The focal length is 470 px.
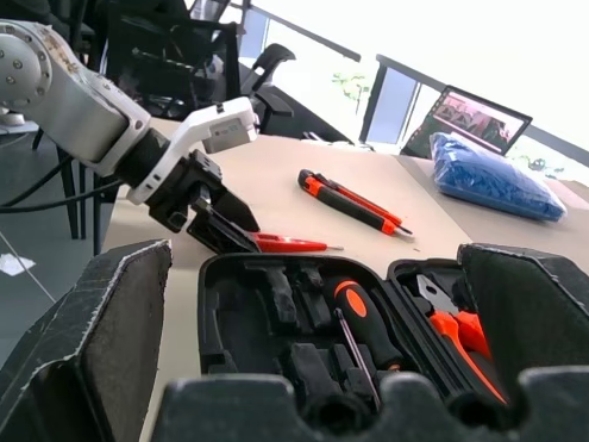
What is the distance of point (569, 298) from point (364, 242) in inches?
16.33

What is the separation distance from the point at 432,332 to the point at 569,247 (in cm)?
38.2

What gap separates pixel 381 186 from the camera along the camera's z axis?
0.637 m

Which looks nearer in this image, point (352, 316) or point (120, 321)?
point (120, 321)

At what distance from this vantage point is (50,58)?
30.2cm

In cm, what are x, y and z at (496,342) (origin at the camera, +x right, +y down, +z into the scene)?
(3.8, 2.3, 8.9)

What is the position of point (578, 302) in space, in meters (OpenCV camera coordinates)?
(0.040, 0.011, 0.066)

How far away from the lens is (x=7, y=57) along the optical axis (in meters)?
0.290

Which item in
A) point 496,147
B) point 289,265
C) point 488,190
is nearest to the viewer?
point 289,265

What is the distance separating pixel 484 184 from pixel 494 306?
0.581 meters

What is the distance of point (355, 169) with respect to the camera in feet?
2.207

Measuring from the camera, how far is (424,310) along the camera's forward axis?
1.128 feet

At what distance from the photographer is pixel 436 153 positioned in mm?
693

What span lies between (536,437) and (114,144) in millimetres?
340

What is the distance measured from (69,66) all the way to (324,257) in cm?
22.7

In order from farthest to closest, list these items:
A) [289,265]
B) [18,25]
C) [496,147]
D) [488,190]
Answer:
[496,147], [488,190], [289,265], [18,25]

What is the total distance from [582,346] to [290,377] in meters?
0.224

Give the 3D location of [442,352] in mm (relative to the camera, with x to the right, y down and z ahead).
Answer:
(94, 83, 298)

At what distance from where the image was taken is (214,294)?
12.22 inches

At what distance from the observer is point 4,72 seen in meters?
0.293

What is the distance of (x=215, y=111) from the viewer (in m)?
0.361

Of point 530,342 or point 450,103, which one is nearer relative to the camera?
point 530,342

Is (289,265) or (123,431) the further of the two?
(289,265)
